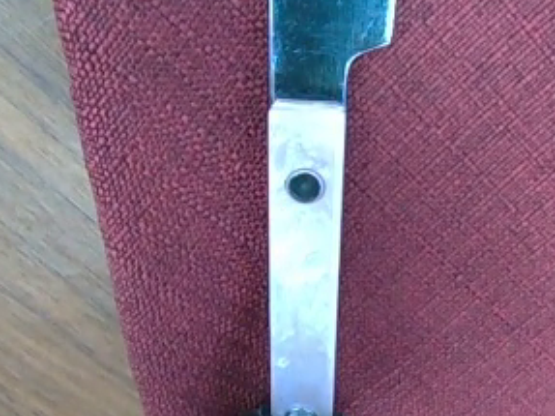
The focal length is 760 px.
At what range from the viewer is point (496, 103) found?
0.121 meters

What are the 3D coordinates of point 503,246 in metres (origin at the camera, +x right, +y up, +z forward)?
(0.040, -0.007, 0.132)

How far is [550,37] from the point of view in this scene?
0.381 feet

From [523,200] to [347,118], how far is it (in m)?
0.034

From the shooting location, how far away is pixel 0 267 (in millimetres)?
136

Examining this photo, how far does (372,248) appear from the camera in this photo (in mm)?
133

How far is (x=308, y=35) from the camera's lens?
0.115m

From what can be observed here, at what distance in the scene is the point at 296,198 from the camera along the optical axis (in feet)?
0.396

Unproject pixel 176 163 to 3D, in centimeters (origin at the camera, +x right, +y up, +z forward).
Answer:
(-1.6, 0.7, 12.5)

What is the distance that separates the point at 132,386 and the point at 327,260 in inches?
2.00

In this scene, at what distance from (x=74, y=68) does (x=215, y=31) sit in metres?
0.022

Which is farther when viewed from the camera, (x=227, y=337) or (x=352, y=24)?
(x=227, y=337)

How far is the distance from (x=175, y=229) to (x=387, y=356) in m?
0.048

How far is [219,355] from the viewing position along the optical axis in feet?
0.463

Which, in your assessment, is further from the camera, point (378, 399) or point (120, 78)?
point (378, 399)

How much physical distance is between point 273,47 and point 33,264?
0.057m

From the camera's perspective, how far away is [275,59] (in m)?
0.116

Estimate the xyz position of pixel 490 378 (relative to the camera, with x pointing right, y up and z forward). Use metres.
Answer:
(0.043, -0.034, 0.145)

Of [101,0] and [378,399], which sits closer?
[101,0]

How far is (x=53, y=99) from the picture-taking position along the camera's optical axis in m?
0.123
